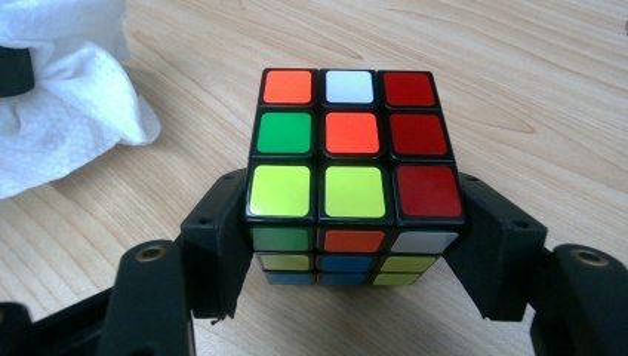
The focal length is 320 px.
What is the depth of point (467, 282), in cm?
7.6
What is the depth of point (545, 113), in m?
0.162
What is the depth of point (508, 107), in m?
0.165
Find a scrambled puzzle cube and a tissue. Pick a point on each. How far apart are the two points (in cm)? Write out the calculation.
Scrambled puzzle cube: at (356, 209), depth ≈ 6.9 cm
Tissue: at (82, 113), depth ≈ 14.6 cm
Gap in the image plane ≈ 12.0 cm
Depth gap = 14.6 − 6.9 = 7.7 cm
Straight-line distance = √(gap in the image plane² + depth gap²) = √(12.0² + 7.7²) = 14.3 cm
